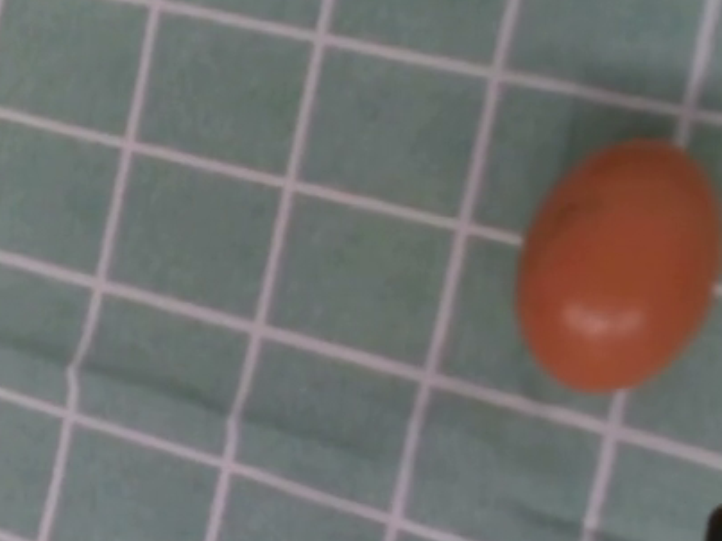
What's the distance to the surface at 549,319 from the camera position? 245 millimeters
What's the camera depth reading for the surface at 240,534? 299 millimeters
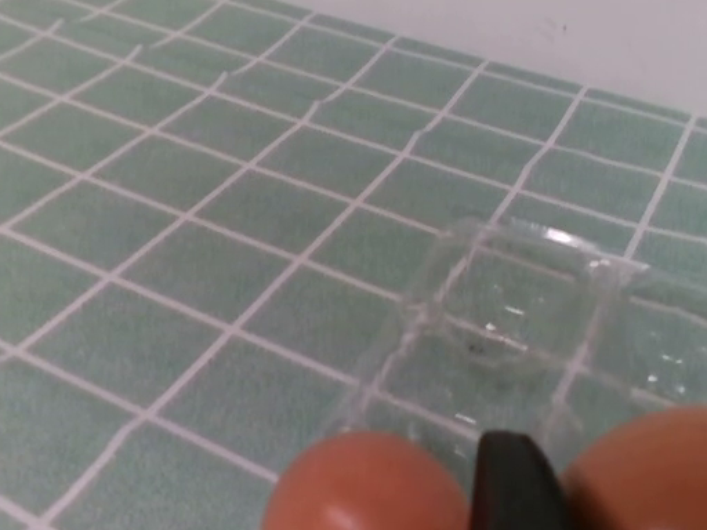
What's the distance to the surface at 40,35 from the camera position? 398 millimeters
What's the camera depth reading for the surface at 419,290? 272 millimeters
